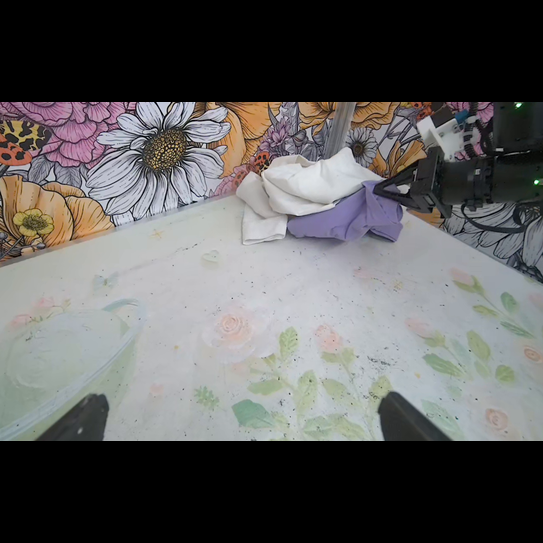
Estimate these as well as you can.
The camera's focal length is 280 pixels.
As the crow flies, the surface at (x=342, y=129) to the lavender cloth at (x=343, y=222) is 47.0 centimeters.
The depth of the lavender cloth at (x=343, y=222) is 56.6 centimeters.
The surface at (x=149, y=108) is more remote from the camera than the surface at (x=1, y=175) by 9.1 centimeters.
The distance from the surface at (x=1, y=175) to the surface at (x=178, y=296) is 35.6 centimeters.
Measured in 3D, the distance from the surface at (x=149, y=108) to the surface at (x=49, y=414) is 49.9 centimeters.
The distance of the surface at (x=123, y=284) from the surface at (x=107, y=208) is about 20.2 centimeters.
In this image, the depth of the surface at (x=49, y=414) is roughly 32.6 centimeters.
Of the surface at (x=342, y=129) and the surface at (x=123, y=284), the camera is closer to the surface at (x=123, y=284).
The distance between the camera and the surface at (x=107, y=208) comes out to 57.1 centimeters.
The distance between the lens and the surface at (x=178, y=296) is 47.4 centimeters.
